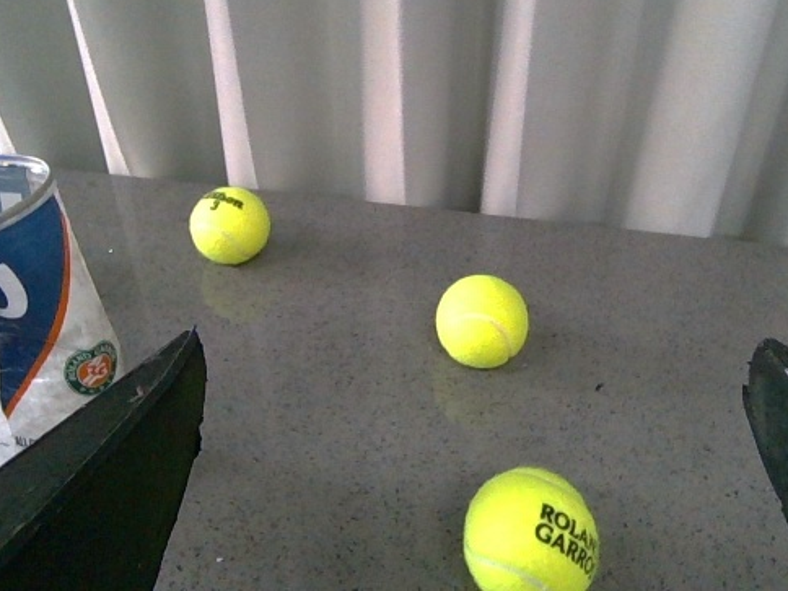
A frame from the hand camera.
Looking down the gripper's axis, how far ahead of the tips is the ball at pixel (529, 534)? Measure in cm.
About 10.7 centimeters

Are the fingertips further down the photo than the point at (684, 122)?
Yep

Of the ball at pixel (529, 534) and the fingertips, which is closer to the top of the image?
The fingertips

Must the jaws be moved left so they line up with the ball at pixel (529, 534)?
Nope

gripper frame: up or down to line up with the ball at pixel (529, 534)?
Down

